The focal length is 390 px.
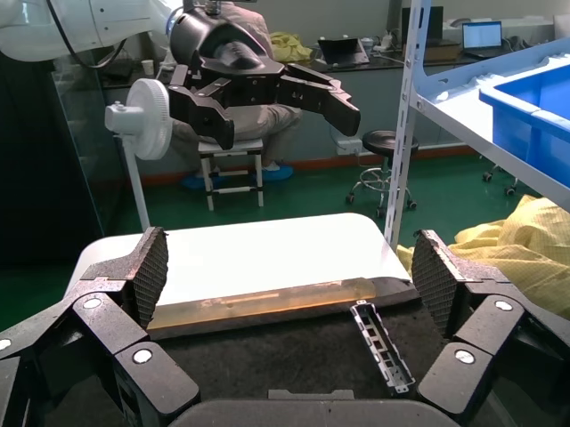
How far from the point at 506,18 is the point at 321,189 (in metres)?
1.845

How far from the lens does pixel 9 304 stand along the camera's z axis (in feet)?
5.646

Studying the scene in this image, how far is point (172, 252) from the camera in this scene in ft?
2.306

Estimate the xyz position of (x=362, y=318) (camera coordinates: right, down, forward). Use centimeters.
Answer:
(10.8, 14.9, 54.9)

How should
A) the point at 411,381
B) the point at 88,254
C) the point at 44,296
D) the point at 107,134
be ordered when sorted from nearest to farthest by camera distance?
the point at 411,381 < the point at 88,254 < the point at 44,296 < the point at 107,134

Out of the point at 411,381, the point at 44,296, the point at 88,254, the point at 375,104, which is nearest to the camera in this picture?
the point at 411,381

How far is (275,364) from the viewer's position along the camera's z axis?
1.602 feet

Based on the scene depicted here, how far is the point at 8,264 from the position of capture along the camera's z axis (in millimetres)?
1861

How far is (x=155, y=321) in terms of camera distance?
54.2cm

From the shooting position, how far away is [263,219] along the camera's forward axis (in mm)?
2316

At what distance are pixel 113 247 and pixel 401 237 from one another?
5.760 ft

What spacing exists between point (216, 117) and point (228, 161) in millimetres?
2183

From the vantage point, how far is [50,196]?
169.5 cm

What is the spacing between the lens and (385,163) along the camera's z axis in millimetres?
2647

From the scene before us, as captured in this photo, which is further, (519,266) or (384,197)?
(384,197)

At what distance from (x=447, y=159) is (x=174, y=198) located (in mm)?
2059

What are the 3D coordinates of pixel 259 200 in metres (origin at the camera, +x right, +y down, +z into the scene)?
(-0.163, -0.081, 2.449)

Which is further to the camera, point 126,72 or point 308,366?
point 126,72

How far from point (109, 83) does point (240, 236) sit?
203.2cm

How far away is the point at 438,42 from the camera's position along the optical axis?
2.731 m

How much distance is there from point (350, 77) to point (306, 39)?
17.74 inches

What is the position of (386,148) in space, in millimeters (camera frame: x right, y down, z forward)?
(557, -362, 2179)

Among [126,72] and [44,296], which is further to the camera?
[126,72]
